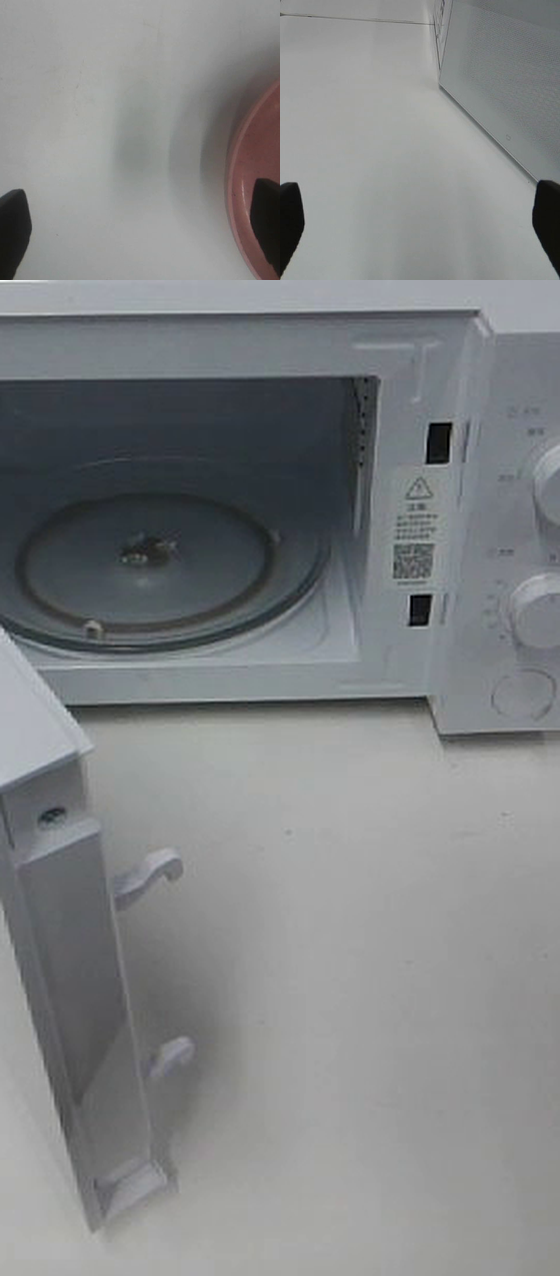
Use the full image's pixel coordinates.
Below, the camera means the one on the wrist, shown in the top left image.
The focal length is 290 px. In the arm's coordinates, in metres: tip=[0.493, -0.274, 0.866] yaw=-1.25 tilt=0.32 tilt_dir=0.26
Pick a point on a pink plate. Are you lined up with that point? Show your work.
Pink plate: at (271, 146)
Where the gripper would land: (127, 162)
Gap right in the picture ≈ 0.112 m
Gap up in the picture ≈ 0.014 m
Picture right, in the arm's axes = (cos(yaw), sin(yaw)) = (cos(-1.25), sin(-1.25)) = (0.315, -0.949)
Picture up, in the arm's axes = (-sin(yaw), cos(yaw)) = (0.949, 0.315)
Move = gap right × picture right + gap up × picture up = 0.112 × (0.315, -0.949) + 0.014 × (0.949, 0.315) = (0.049, -0.102) m
Target = tip + move = (0.493, -0.274) + (0.049, -0.102) = (0.542, -0.376) m
Distance to move = √(0.049² + (-0.102)²) = 0.113 m
Lined up (within 0.02 m)? 0.113 ≥ 0.02, so no
